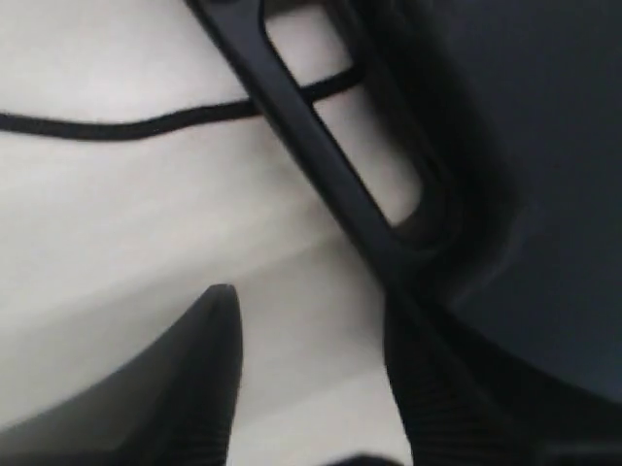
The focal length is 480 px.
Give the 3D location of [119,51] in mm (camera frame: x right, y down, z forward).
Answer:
(-69, -58, 176)

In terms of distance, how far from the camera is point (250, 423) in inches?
8.08

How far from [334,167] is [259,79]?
3.4 centimetres

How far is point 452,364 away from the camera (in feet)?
0.251

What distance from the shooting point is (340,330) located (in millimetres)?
205

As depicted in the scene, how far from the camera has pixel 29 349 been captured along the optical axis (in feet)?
0.618

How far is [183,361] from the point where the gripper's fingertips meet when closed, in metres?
0.046

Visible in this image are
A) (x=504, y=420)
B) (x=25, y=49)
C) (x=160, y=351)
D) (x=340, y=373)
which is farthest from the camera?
(x=340, y=373)

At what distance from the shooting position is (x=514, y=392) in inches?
2.62

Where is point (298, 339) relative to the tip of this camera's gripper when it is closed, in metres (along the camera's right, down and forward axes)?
(-0.006, 0.022, 0.083)

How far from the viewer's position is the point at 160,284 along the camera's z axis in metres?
0.191

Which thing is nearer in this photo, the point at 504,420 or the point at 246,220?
the point at 504,420

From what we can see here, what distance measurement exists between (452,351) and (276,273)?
12.3 cm

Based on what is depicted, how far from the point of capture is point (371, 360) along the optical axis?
8.25 inches

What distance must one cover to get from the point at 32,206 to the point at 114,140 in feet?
0.129

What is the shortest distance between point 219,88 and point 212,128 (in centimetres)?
1.5

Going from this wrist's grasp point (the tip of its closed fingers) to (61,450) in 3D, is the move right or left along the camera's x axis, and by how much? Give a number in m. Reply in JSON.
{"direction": "left", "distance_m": 0.029}

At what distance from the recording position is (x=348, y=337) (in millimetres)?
206

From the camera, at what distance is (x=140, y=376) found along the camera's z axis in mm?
75

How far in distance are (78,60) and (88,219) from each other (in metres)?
0.058

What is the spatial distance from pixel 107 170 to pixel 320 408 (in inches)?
5.21

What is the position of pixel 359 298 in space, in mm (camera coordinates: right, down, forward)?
(21, 37, 205)

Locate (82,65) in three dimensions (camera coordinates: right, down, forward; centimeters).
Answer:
(-8.2, -5.3, 17.5)

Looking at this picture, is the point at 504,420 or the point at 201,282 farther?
the point at 201,282

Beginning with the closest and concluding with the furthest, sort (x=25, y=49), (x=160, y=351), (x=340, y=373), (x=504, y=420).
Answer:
(x=504, y=420) < (x=160, y=351) < (x=25, y=49) < (x=340, y=373)

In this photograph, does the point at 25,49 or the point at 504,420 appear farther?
the point at 25,49

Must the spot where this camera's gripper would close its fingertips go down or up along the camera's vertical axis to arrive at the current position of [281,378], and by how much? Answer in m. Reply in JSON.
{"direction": "down", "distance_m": 0.039}
